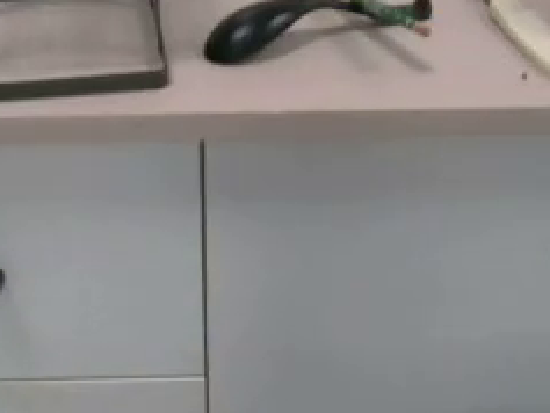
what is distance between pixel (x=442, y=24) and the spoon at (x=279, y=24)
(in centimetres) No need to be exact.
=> 12 centimetres
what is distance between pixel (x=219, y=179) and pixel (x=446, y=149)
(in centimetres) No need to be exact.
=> 13 centimetres
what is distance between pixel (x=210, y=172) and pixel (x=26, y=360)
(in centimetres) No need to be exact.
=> 21 centimetres
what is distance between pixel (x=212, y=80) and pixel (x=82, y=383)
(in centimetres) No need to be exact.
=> 26 centimetres
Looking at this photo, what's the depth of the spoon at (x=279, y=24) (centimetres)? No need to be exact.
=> Around 47 centimetres.
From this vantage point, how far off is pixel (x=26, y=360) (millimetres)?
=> 534 millimetres.
